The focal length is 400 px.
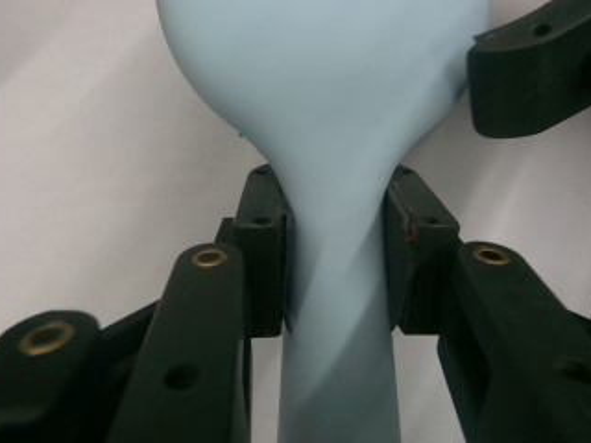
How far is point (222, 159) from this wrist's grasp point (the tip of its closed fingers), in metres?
0.076

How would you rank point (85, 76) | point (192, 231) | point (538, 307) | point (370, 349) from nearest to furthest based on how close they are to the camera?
point (538, 307)
point (370, 349)
point (192, 231)
point (85, 76)

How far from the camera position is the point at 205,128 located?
17.4 cm

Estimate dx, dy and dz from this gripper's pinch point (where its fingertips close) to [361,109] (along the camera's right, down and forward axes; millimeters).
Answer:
(4, -17, -31)

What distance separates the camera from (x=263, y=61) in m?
0.074

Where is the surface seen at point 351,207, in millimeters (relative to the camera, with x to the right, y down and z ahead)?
(12, -3, 83)

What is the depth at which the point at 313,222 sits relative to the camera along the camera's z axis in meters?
0.084

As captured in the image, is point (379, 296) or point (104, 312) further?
point (104, 312)

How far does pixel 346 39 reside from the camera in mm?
72

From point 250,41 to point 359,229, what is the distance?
4.2 centimetres

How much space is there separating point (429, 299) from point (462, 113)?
133 millimetres

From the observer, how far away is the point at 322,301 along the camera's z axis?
0.083m

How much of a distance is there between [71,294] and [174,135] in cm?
7.4

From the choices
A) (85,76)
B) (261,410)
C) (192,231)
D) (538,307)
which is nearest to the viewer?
(538,307)

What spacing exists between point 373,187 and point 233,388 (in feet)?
0.164

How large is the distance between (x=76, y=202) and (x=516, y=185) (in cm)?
18.2

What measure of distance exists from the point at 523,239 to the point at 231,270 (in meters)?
0.138

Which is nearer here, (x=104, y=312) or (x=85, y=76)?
(x=104, y=312)

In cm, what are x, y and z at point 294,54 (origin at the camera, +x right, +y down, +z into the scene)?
(0.0, -3.0, 7.3)

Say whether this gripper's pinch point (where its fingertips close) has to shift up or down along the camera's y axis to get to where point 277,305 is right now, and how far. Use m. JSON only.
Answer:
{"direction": "down", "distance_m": 0.021}

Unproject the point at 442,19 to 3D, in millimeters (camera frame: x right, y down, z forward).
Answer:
(28, -39, 76)

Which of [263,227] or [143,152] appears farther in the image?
[143,152]

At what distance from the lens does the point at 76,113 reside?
0.571ft

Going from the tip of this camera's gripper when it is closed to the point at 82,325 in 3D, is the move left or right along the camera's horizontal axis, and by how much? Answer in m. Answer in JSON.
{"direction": "left", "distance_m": 0.039}

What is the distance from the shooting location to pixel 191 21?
0.072m

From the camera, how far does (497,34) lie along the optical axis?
0.224ft

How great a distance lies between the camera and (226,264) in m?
0.074
